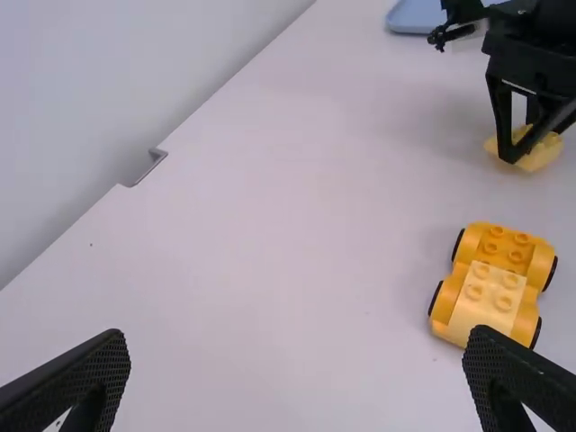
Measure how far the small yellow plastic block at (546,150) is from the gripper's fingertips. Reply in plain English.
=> Close to 289mm.
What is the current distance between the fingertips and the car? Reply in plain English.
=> About 201mm straight-line.
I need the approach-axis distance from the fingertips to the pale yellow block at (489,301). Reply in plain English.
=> About 95mm.
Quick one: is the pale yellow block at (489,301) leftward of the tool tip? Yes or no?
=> no
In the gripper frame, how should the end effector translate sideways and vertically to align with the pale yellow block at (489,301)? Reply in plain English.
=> Move 115mm right and 62mm down.
